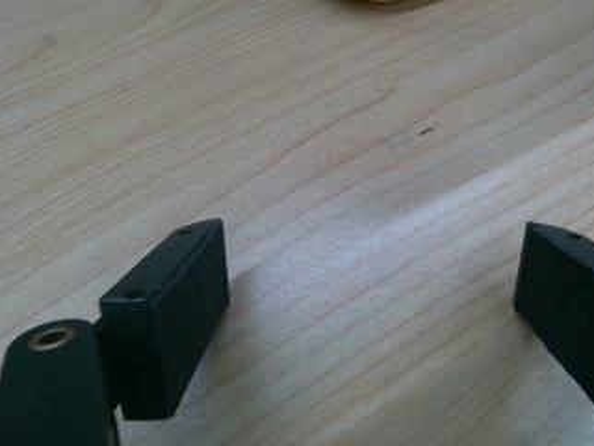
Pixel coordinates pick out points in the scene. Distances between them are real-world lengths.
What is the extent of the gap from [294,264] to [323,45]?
8.9 cm

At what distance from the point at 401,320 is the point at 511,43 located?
117 millimetres

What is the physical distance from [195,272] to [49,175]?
0.079 metres

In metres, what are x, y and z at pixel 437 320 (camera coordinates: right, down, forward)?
(0.035, 0.025, 0.099)

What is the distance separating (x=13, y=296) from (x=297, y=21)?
0.131 metres

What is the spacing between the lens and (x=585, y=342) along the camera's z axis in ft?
0.208

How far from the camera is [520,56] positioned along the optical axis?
14.1 cm

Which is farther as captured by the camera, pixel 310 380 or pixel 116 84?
pixel 116 84

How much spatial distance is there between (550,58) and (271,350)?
0.463 feet

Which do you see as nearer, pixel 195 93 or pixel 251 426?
pixel 251 426

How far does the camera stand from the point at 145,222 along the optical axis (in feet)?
0.390

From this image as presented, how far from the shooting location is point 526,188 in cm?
11.5

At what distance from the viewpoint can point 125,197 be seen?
12.3 centimetres

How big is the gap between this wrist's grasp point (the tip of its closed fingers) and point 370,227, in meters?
0.006

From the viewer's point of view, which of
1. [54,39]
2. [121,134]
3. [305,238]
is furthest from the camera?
[54,39]

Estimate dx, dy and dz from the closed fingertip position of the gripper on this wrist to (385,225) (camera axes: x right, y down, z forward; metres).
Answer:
(0.005, -0.007, 0.000)

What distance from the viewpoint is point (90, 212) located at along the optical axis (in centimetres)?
12.2

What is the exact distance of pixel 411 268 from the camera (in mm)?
106

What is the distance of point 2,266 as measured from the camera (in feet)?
0.378

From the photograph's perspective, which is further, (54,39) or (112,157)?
(54,39)

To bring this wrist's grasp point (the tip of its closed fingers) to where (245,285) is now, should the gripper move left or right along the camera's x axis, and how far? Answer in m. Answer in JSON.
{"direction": "left", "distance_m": 0.033}

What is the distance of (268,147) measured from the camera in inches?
5.07

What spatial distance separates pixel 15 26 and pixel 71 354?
0.534 feet

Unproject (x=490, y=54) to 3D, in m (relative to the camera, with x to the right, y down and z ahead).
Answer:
(0.072, -0.062, 0.143)

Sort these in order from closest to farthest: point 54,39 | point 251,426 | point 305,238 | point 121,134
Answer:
1. point 251,426
2. point 305,238
3. point 121,134
4. point 54,39

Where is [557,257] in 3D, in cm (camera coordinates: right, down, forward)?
(4.9, 0.6, 7.1)

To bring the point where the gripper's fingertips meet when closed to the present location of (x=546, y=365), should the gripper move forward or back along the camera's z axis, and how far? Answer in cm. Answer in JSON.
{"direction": "back", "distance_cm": 2.1}
